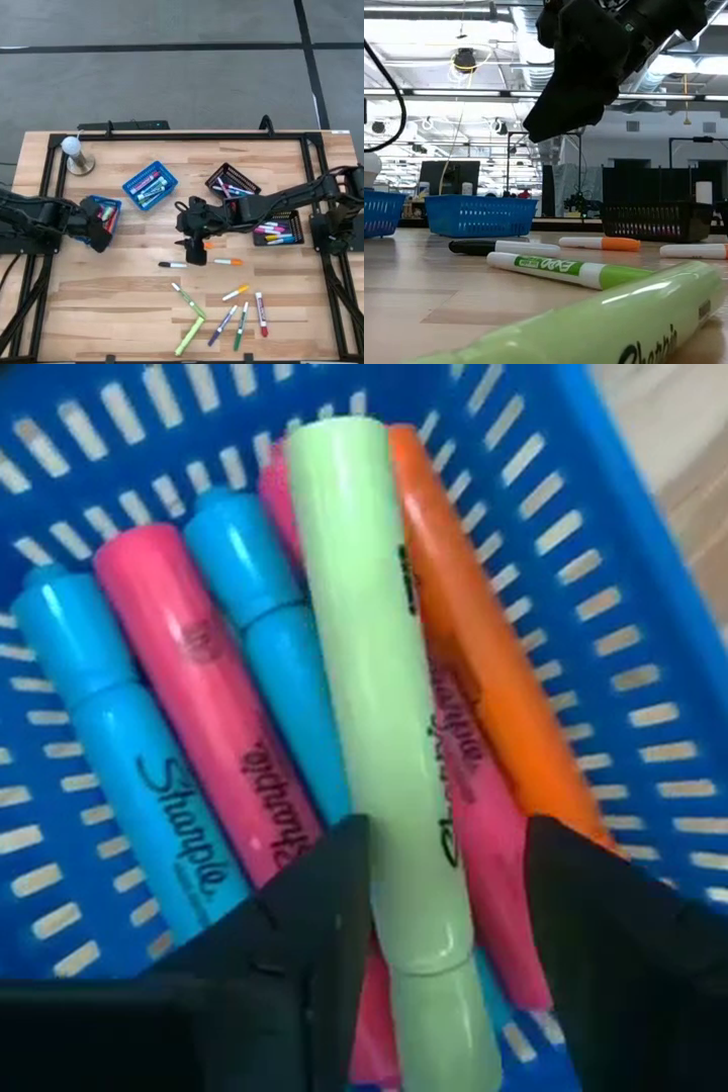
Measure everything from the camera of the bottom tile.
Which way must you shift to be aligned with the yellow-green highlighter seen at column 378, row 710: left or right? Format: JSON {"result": "left"}
